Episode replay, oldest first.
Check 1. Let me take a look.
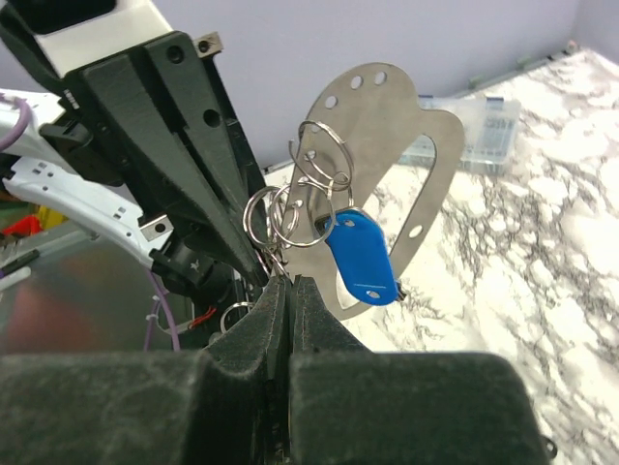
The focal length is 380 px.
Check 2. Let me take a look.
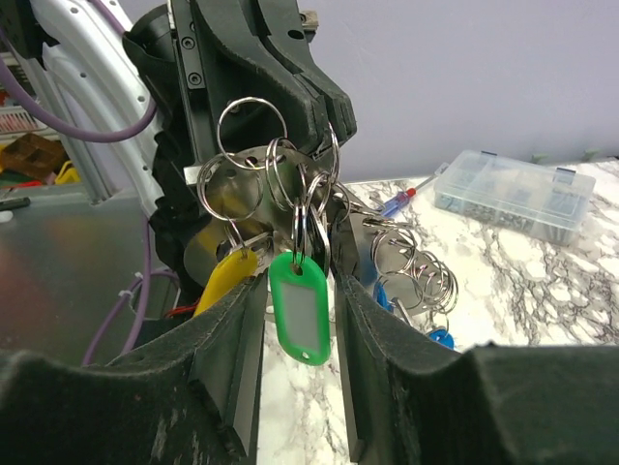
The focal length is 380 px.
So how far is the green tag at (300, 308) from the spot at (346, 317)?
2.6 centimeters.
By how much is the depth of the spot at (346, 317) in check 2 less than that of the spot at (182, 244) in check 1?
38.6 centimeters.
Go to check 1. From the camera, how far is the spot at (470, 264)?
51.8 centimeters.
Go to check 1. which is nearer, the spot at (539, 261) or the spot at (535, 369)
The spot at (535, 369).
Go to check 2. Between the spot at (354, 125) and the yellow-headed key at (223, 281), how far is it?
7.0 centimeters.
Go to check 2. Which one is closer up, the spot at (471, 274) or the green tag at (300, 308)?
The green tag at (300, 308).
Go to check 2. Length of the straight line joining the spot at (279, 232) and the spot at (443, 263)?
42.8 centimeters.
